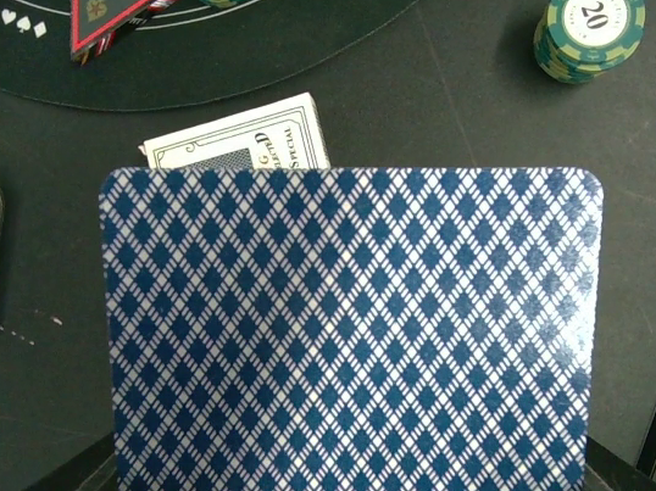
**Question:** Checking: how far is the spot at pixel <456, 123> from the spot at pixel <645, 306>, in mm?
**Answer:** ~127 millimetres.

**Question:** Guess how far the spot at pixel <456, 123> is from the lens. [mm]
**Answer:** ~239 millimetres.

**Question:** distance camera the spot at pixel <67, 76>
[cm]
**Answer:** ~27.3 centimetres.

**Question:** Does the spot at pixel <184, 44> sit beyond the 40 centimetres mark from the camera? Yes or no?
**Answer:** No.

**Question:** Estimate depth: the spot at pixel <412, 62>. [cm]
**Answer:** ~24.3 centimetres.

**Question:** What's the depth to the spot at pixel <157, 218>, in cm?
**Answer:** ~6.4 centimetres.

